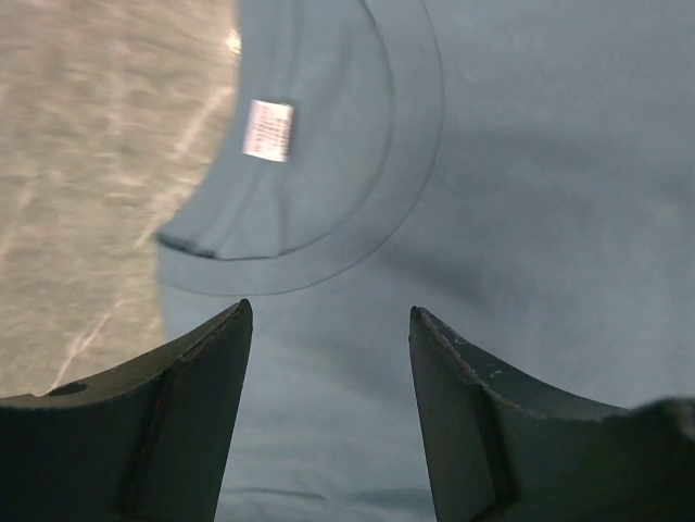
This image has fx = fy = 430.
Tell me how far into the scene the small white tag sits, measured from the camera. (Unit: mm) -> Roughly 209 mm.
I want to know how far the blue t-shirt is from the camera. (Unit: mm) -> 207 mm or so.
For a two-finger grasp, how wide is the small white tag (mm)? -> About 22 mm across.
